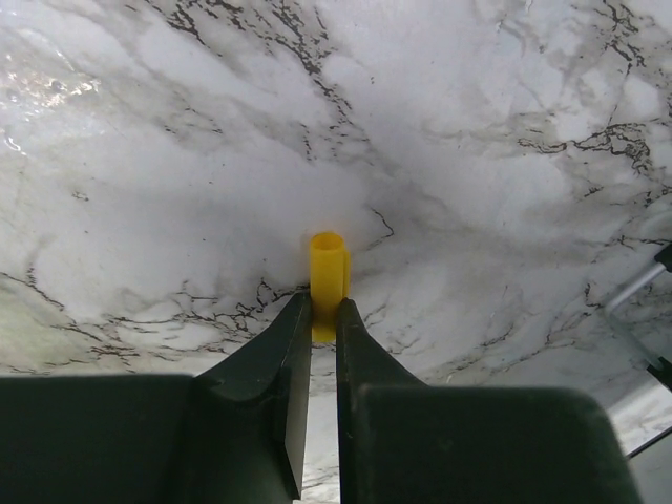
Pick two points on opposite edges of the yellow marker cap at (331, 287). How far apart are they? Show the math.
Actual size ≈ 1.4 cm
Edge pixels: (310, 287), (348, 287)
Apparent size = 348 − 310 = 38 px
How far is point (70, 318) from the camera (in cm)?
12.8
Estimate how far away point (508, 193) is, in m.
0.147
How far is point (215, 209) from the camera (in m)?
0.119
